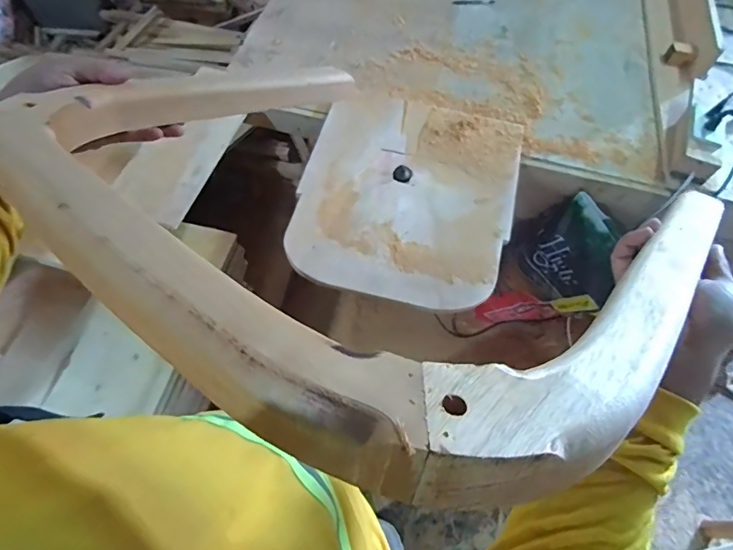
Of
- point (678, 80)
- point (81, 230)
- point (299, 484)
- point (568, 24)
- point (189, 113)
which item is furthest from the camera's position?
point (568, 24)

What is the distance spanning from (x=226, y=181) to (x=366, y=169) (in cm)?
76.6

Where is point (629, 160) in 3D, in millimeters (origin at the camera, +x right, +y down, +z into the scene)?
(630, -275, 1037)

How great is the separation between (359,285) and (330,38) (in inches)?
30.15

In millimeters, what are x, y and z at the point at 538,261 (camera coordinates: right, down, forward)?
(488, -40, 1238)

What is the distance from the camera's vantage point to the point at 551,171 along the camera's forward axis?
1.03 m

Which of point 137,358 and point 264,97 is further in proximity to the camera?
point 137,358

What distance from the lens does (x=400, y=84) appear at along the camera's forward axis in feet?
3.77

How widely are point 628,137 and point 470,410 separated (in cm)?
112.9

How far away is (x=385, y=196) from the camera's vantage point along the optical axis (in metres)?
0.97

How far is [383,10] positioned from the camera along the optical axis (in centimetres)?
126.3

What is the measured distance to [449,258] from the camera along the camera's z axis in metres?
0.91

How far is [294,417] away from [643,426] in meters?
0.28

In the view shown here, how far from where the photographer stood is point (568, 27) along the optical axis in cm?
127.8

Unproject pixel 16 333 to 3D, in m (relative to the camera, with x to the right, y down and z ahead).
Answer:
(-0.827, 0.139, 1.087)

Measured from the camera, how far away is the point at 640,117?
1.08 meters

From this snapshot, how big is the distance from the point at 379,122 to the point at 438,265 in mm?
395

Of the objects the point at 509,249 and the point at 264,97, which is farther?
the point at 509,249

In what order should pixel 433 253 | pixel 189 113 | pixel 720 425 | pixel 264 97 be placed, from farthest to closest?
pixel 720 425 → pixel 433 253 → pixel 264 97 → pixel 189 113

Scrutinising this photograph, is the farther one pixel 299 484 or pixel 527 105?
pixel 527 105

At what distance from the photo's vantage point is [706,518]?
1.31 meters

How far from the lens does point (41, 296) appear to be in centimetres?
111.2

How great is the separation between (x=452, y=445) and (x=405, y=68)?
46.31 inches
